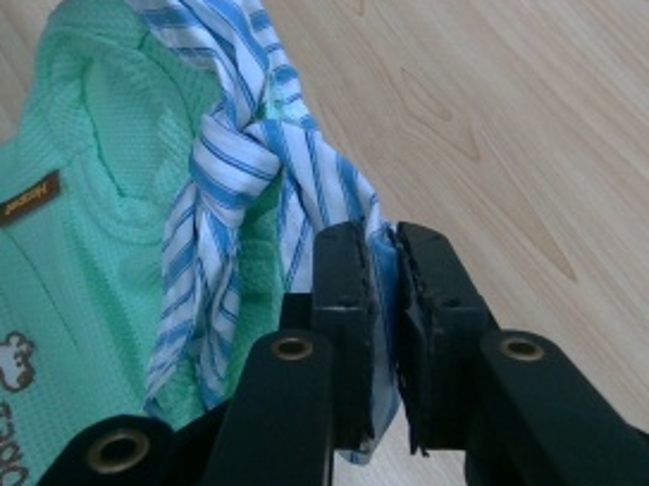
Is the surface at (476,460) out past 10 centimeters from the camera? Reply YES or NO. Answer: NO
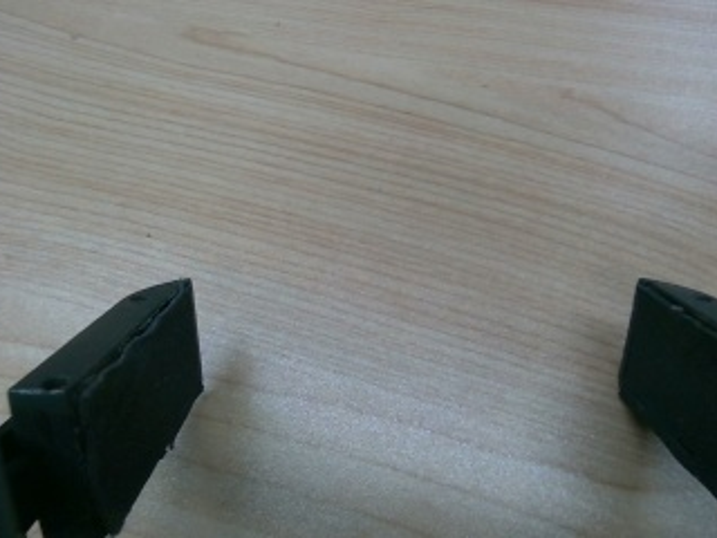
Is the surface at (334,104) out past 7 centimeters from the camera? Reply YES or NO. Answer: YES
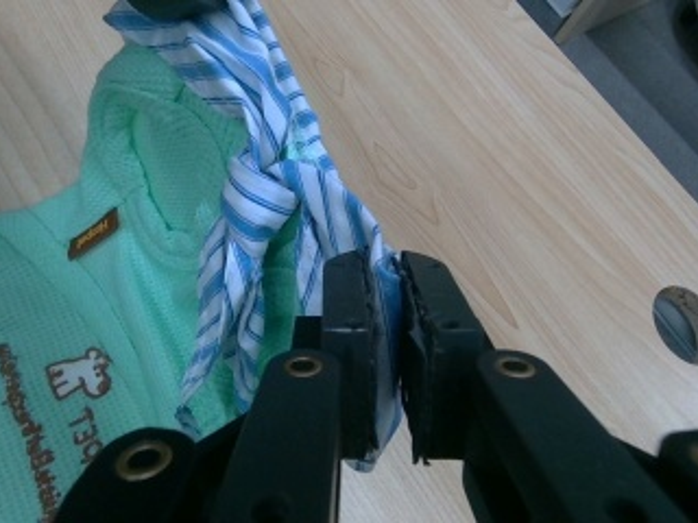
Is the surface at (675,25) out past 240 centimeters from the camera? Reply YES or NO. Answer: NO
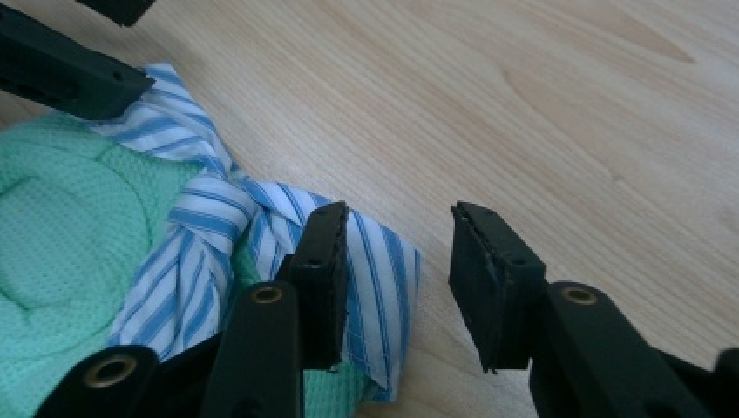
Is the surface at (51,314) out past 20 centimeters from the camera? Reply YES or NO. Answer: NO
